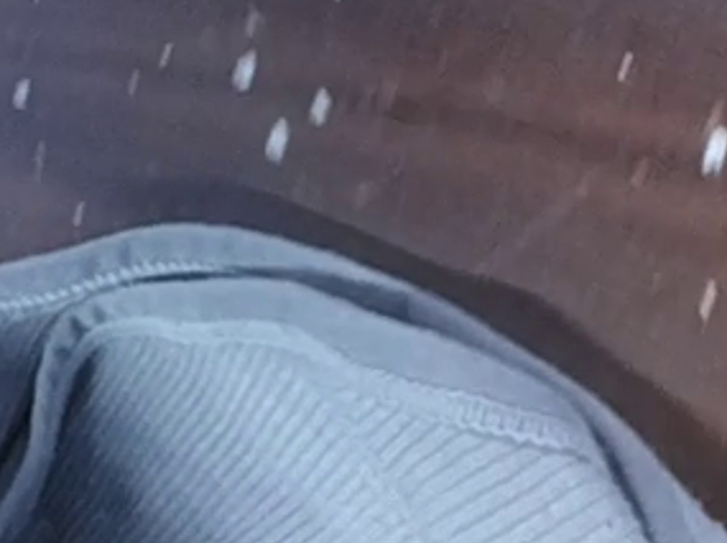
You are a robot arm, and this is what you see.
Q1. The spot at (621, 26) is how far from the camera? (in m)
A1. 0.094 metres

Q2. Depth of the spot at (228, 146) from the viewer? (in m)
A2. 0.116 metres

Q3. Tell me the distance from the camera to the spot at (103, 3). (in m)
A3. 0.132 metres

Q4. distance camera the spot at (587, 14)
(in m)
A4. 0.096 metres

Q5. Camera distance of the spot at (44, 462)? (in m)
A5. 0.115 metres

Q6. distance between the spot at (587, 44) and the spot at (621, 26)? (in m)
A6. 0.004 metres

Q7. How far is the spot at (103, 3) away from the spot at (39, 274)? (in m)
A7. 0.048 metres

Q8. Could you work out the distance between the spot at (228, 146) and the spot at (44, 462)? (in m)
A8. 0.052 metres

